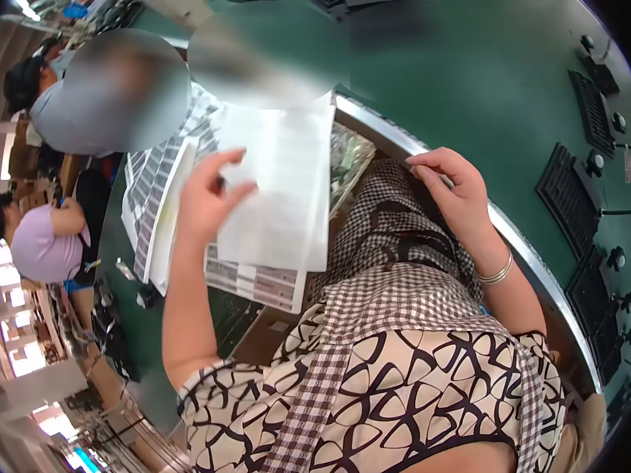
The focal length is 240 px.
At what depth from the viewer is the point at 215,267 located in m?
0.401

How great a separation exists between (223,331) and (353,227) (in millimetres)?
347

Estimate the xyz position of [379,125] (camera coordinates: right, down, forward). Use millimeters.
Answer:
(104, -173, 344)

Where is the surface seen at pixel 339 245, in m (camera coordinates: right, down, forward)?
(0.051, 0.019, 0.512)

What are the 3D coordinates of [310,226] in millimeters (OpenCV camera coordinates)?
(-7, -15, 345)

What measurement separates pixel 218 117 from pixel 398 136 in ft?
1.043

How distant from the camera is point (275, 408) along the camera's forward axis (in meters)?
0.152

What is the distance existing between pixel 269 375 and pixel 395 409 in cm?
11.8

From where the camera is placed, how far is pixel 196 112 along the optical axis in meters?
0.407

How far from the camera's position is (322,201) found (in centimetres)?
33.9

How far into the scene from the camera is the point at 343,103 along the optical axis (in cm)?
35.9

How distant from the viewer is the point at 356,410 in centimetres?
14.8

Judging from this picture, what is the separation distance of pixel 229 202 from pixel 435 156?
9.23 inches

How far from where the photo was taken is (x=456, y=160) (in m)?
0.221

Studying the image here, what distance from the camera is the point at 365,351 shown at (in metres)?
0.177

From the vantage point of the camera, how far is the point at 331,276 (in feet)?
1.568
